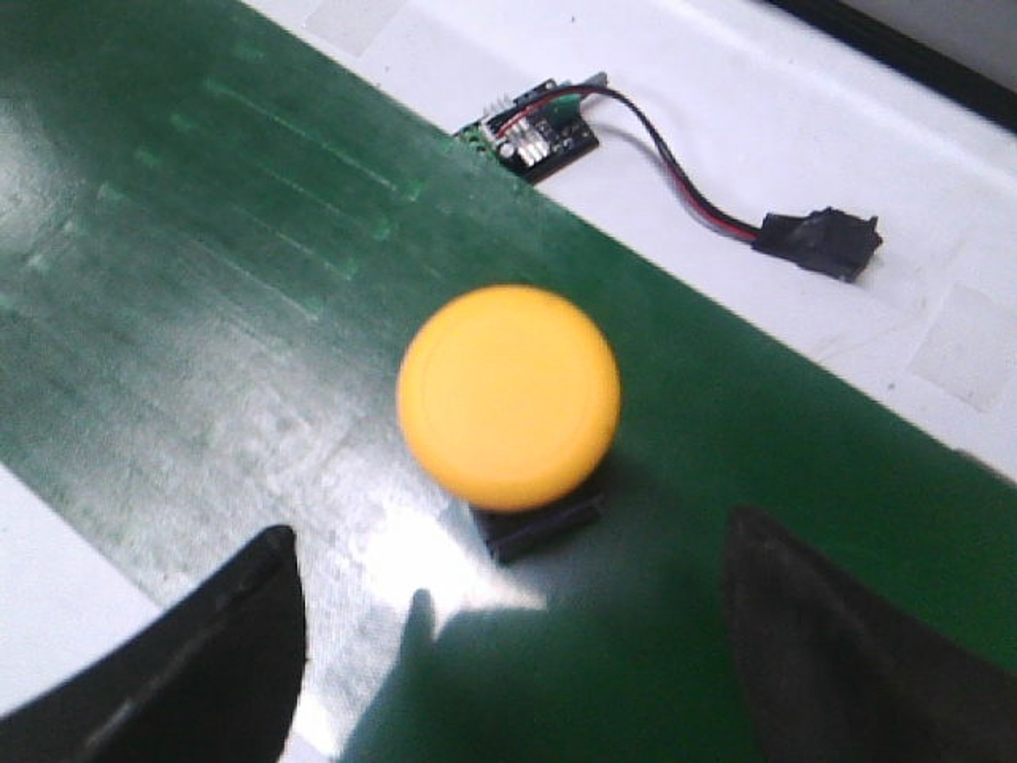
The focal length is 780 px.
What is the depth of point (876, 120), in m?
0.31
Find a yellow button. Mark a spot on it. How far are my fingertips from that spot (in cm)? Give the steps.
Where the fingertips would meet: pixel (523, 578), depth ≈ 11.7 cm
Yellow button: pixel (510, 388), depth ≈ 13.9 cm
Forward = object depth - fingertip depth = 13.9 - 11.7 = 2.2 cm
Right of the fingertips ≈ -0.2 cm
Down from the fingertips ≈ -2.7 cm
Total distance = √(forward² + right² + down²) = √(2.2² + (-0.2)² + (-2.7)²) = 3.5 cm
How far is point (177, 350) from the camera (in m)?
0.21
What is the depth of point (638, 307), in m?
0.21
